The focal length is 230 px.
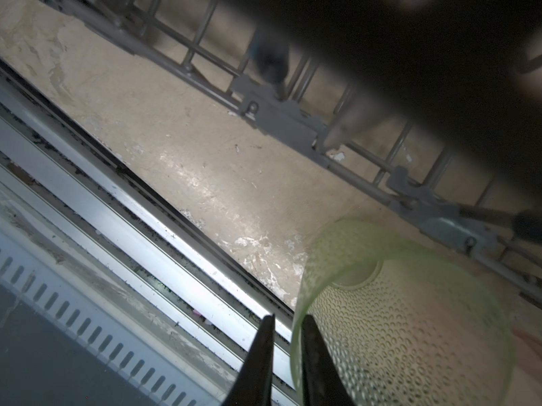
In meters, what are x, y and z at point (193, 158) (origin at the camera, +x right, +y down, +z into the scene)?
(-0.057, -0.032, 0.176)

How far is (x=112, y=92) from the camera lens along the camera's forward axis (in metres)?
0.176

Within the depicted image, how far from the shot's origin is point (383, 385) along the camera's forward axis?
0.101m

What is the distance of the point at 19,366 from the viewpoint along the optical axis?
0.216 meters

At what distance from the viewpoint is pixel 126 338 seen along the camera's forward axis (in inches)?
8.00

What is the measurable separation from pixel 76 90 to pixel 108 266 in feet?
0.420

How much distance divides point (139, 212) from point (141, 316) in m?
0.081

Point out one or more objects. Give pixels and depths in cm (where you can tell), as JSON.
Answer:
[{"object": "dimpled yellow-green cup", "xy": [405, 334]}, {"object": "aluminium rail", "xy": [143, 225], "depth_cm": 19.2}]

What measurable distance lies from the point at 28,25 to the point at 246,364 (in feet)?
0.840

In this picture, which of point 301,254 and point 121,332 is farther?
point 121,332

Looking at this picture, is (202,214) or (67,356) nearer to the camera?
(202,214)

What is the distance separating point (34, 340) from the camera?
0.211 metres

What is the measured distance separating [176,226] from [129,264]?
0.174ft

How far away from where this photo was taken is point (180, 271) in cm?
19.3

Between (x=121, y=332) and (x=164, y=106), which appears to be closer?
(x=164, y=106)

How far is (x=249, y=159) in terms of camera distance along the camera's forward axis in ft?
0.563

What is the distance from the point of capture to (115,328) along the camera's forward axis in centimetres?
20.3

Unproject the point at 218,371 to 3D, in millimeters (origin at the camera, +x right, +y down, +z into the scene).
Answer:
(-44, 134, 200)
